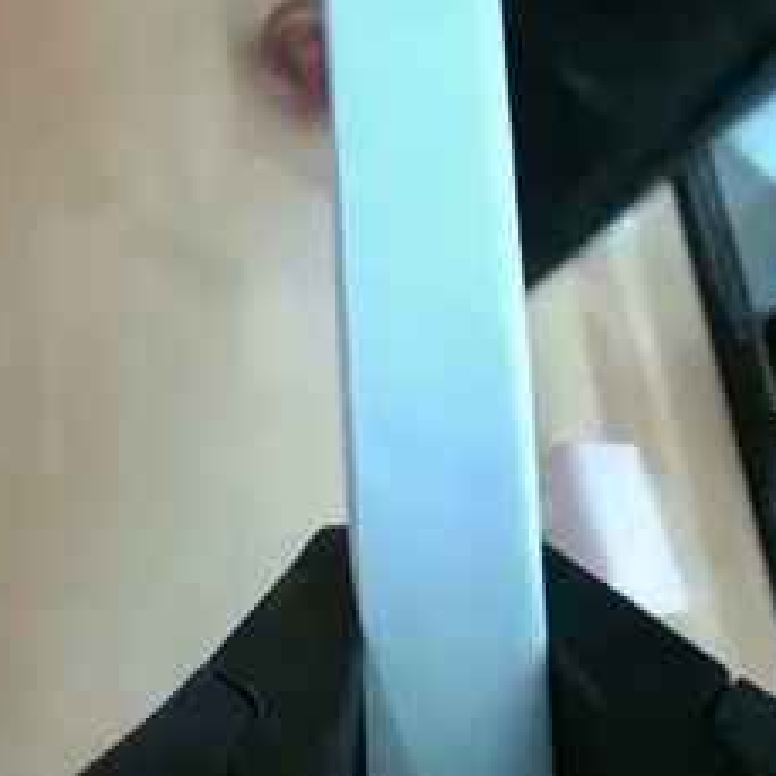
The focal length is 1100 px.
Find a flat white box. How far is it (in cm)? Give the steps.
Location: (425, 279)
Edge pixels: (343, 360), (526, 352)
Size in the image = √((526 - 343)² + (360 - 352)²) = 183 px
True size ≈ 1.4 cm
Distance from the camera = focal length · true size / size in the image = 1100 · 1.4 / 183 = 8.4 cm
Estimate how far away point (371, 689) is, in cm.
8.0
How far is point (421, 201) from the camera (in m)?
0.09
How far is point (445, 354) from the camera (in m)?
0.09
